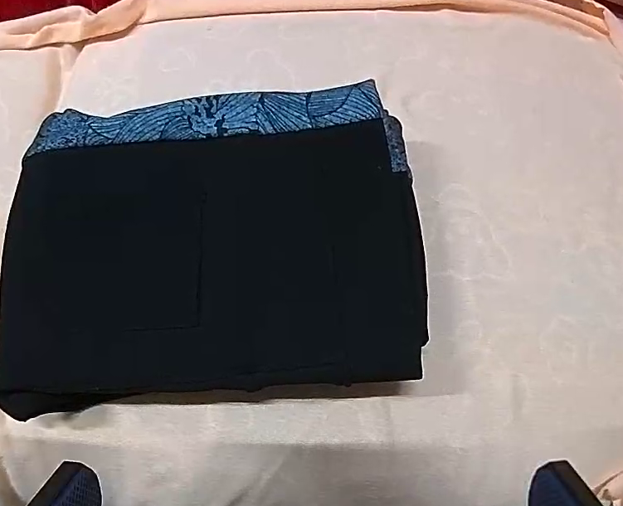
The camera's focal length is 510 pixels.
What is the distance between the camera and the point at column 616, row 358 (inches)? 13.7
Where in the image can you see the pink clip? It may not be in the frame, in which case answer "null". null
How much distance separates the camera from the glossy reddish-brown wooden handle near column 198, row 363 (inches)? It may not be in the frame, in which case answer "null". null
